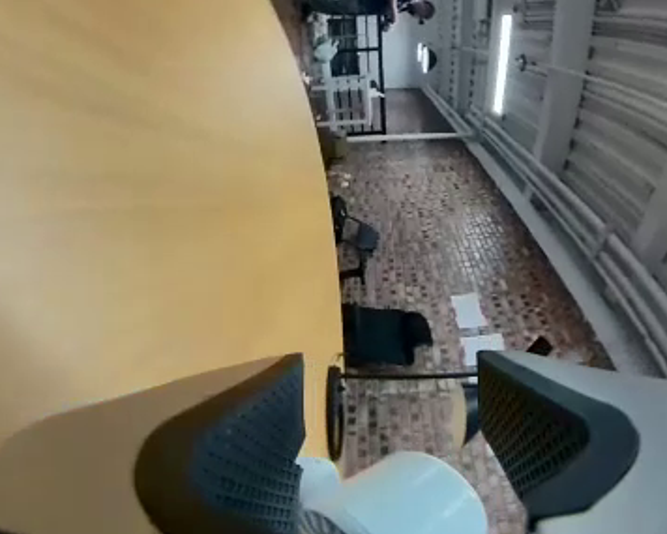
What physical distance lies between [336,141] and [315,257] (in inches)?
151.62

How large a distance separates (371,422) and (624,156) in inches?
109.13

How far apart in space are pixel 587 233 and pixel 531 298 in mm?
745

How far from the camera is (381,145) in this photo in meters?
4.422

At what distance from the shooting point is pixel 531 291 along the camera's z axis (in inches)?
76.00

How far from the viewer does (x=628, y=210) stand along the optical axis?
153.2 cm

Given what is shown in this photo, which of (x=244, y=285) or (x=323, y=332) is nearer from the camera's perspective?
(x=244, y=285)

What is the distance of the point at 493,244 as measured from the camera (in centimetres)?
237.0

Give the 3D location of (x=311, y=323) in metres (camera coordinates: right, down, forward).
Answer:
(-0.042, 0.107, 0.553)

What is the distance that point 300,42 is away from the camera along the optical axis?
2.614 m

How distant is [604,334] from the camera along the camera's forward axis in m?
1.472

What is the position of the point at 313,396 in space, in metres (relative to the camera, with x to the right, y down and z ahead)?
(-0.041, 0.237, 0.523)

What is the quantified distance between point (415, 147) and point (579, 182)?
2665 mm

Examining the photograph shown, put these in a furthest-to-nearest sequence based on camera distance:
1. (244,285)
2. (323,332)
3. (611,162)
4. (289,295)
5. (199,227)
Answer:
(611,162) > (323,332) > (289,295) > (244,285) > (199,227)

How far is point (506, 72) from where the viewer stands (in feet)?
7.864

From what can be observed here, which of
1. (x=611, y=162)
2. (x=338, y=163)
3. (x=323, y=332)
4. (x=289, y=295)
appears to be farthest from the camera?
(x=338, y=163)

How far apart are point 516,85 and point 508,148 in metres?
1.134

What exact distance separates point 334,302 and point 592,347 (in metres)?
1.945

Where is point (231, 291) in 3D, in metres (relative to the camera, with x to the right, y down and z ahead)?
(-0.102, 0.026, 0.290)

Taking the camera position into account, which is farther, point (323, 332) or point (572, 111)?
point (572, 111)

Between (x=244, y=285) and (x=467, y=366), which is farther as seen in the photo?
(x=467, y=366)

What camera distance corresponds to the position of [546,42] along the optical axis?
2.047m

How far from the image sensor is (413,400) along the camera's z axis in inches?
64.08
